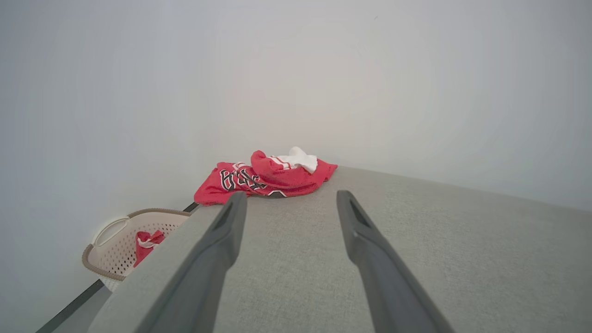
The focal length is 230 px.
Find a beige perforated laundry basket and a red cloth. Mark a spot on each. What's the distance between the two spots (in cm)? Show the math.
Beige perforated laundry basket: at (109, 255), depth ≈ 58.8 cm
Red cloth: at (264, 179), depth ≈ 39.0 cm
Difference in the image plane ≈ 49.6 cm
Depth difference = 58.8 − 39.0 = 19.8 cm
Distance = √(difference in the image plane² + depth difference²) = √(49.6² + 19.8²) = 53.4 cm
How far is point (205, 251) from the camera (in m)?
0.07
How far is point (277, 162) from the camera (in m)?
0.41
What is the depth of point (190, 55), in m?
0.70
